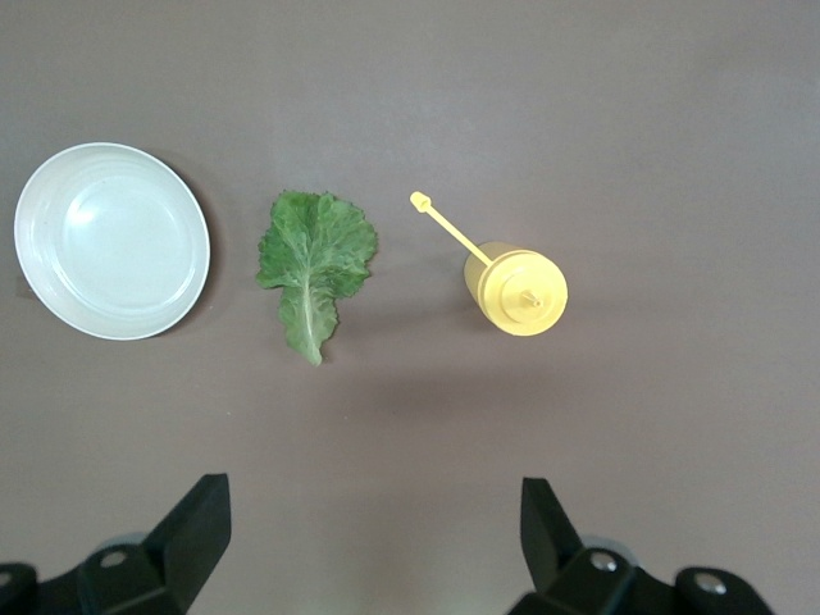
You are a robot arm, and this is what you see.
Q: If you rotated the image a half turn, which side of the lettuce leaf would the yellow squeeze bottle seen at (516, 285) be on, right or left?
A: Left.
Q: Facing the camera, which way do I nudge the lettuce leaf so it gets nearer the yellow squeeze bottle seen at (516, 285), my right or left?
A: Left.
